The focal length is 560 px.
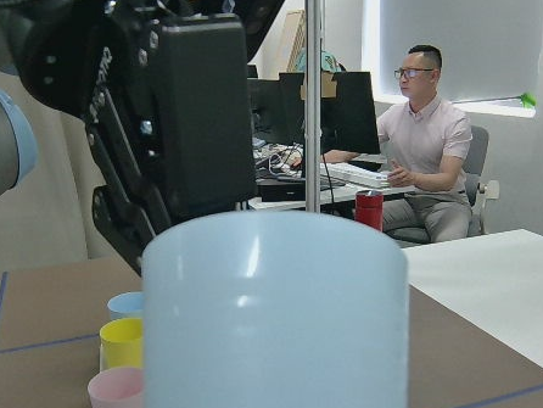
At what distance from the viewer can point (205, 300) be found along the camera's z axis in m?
0.143

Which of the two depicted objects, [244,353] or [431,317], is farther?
[431,317]

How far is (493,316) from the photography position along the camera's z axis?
1.234 m

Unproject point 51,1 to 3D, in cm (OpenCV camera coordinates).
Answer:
(-8.6, -7.9, 21.7)

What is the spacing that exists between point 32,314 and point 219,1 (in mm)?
943

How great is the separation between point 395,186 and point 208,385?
226.4cm

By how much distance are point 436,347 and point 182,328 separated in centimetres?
84.4

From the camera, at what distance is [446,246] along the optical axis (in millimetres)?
1637

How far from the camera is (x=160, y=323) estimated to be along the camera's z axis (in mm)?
150

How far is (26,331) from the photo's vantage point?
981mm

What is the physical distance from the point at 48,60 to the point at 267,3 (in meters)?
0.104

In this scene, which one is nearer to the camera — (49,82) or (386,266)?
(386,266)

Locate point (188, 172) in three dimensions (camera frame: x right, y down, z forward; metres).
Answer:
(-0.028, -0.011, 0.191)

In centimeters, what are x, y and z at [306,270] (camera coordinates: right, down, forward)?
(0.9, 1.7, 14.5)

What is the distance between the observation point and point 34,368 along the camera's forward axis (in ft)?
2.837

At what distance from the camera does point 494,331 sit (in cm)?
116.5

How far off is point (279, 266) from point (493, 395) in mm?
754

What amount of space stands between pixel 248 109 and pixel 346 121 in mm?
2058

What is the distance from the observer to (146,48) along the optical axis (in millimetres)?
196

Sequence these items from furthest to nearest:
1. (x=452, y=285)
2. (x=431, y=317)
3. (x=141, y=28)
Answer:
(x=452, y=285)
(x=431, y=317)
(x=141, y=28)

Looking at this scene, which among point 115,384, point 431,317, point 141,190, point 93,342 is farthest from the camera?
point 431,317

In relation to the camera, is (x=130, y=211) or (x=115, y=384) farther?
(x=115, y=384)

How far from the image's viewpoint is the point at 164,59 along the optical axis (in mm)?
184
